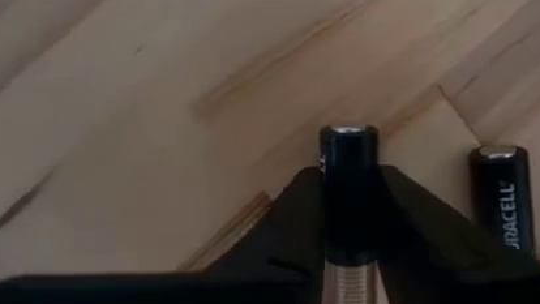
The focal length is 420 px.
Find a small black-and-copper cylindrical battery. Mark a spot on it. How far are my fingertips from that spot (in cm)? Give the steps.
Where the fingertips would meet: pixel (346, 185), depth ≈ 11.0 cm
Small black-and-copper cylindrical battery: pixel (500, 162), depth ≈ 9.9 cm
Forward = object depth - fingertip depth = 9.9 - 11.0 = -1.1 cm
Right of the fingertips ≈ 3.5 cm
Down from the fingertips ≈ -0.7 cm
Straight-line distance = √(forward² + right² + down²) = √((-1.1)² + 3.5² + (-0.7)²) = 3.7 cm
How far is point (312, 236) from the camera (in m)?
0.068
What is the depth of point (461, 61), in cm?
9.9
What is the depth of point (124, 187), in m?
0.097
